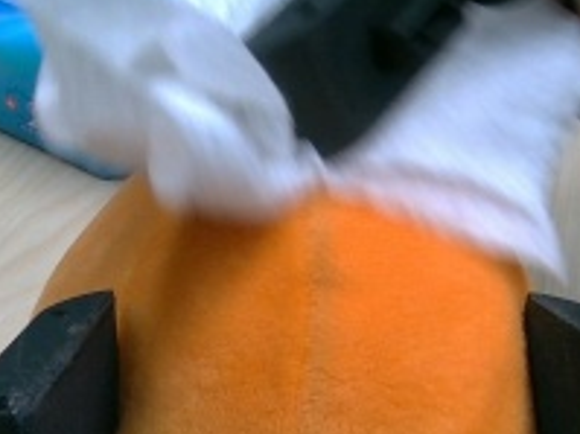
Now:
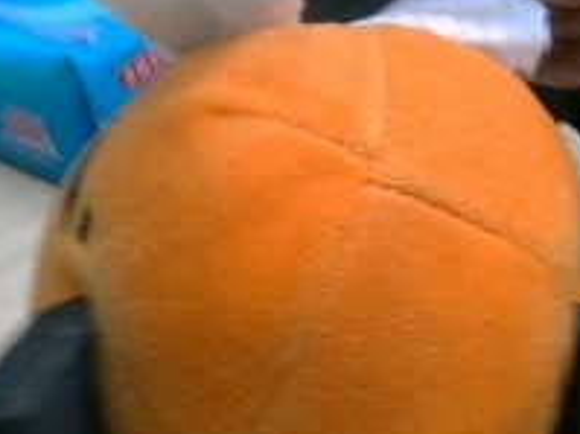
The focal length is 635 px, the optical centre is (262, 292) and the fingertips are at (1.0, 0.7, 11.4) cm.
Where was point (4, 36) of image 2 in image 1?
[28, 31]
